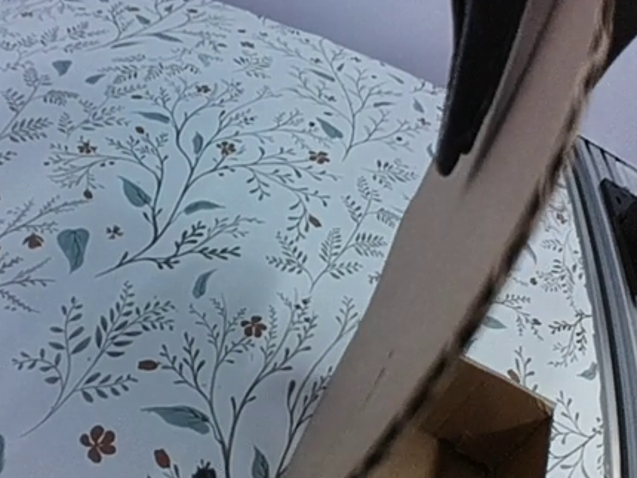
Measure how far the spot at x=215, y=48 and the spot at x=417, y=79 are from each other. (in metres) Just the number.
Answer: 0.251
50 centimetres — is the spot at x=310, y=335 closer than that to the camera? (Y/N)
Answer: Y
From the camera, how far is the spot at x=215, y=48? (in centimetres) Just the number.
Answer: 50.1
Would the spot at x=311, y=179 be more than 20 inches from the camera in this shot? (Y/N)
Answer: N
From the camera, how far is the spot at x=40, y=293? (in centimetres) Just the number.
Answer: 23.8
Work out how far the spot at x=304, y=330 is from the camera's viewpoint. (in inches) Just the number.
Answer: 11.0
